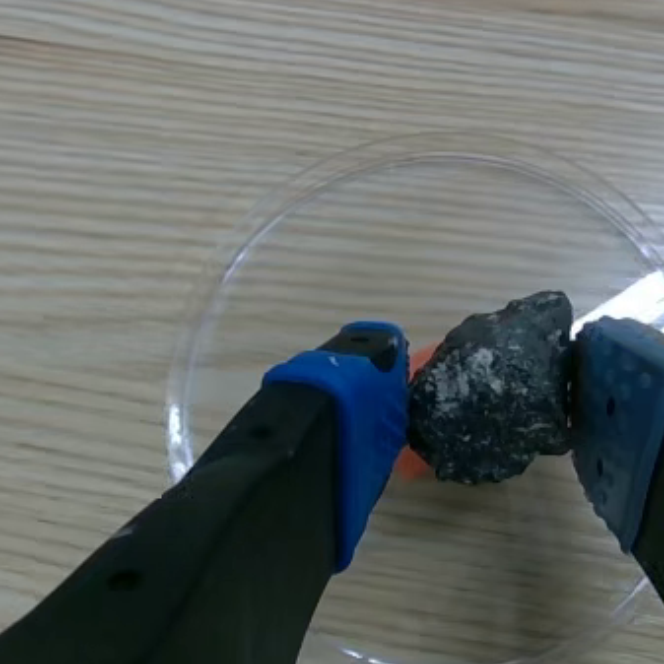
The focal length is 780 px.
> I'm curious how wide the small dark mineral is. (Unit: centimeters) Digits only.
2.8
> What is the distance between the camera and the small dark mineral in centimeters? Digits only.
13.3
